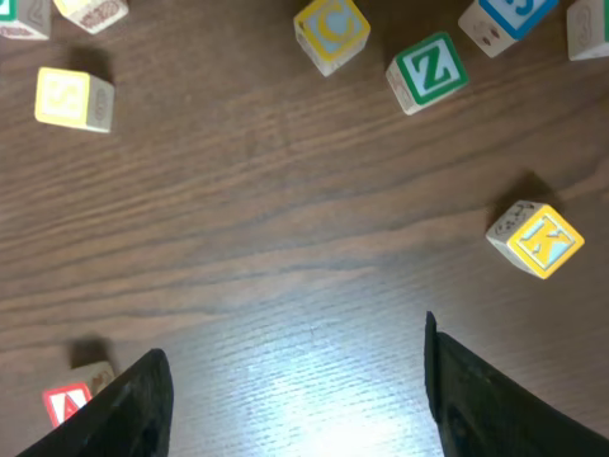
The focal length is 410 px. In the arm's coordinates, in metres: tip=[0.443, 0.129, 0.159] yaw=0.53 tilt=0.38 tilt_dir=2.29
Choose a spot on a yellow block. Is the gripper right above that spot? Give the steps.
Yellow block: pixel (546, 241)
Spot straight below the gripper: (307, 266)
Offset right in the image: about 0.129 m
Offset up in the image: about 0.020 m
Image right, in the arm's axes = (cos(yaw), sin(yaw)) = (cos(0.53), sin(0.53)) = (0.863, 0.506)
Image up, in the arm's axes = (-sin(yaw), cos(yaw)) = (-0.506, 0.863)
Move = offset right * image right + offset up * image up = 0.129 * (0.863, 0.506) + 0.020 * (-0.506, 0.863) = (0.101, 0.083) m
Target = tip + move = (0.443, 0.129) + (0.101, 0.083) = (0.544, 0.212) m
Distance to move = sqrt(0.101^2 + 0.083^2) = 0.131 m
Lined up (within 0.02 m)? 0.131 >= 0.02, so no
